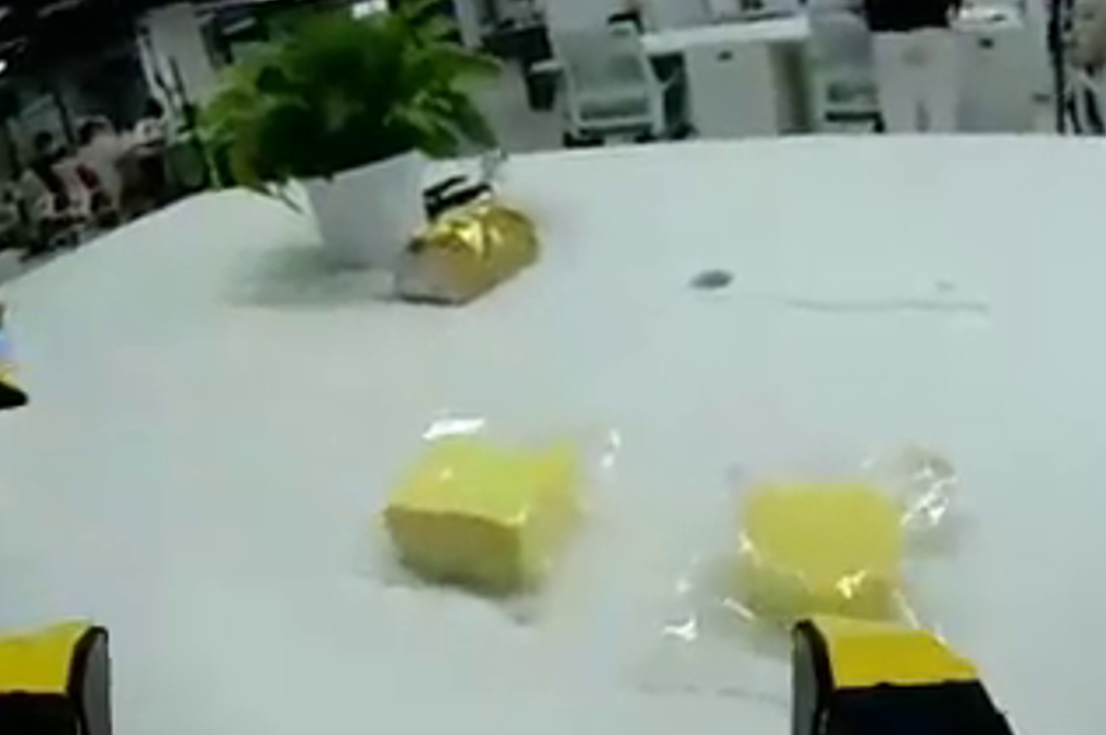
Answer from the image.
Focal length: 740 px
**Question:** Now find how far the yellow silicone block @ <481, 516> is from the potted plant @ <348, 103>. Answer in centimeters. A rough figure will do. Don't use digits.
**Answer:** Fifty-eight centimetres.

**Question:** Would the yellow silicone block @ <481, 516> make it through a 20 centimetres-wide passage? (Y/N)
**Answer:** Y.

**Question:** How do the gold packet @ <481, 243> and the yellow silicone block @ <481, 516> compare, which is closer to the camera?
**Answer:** The yellow silicone block.

